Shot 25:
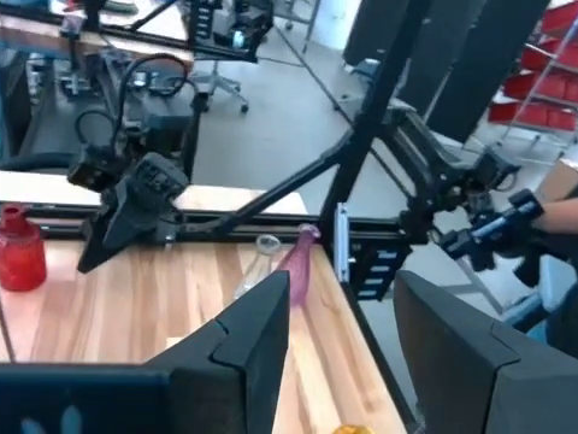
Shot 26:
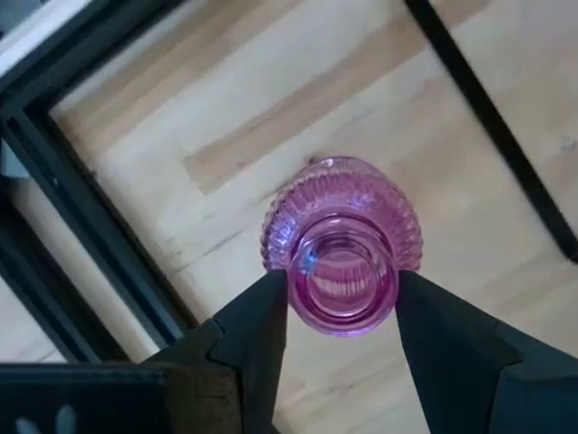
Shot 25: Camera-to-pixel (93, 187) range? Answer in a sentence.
Pixel (93, 187) appears at a camera distance of 1.6 feet.
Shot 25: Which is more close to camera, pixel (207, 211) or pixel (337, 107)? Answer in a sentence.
Out of pixel (207, 211) and pixel (337, 107), closest to the camera is pixel (207, 211).
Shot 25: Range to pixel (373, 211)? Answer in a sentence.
Pixel (373, 211) lies at roughly 9.2 feet from the camera.
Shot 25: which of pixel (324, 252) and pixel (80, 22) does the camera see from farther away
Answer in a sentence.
Of pixel (324, 252) and pixel (80, 22), the more remote from the camera is pixel (80, 22).
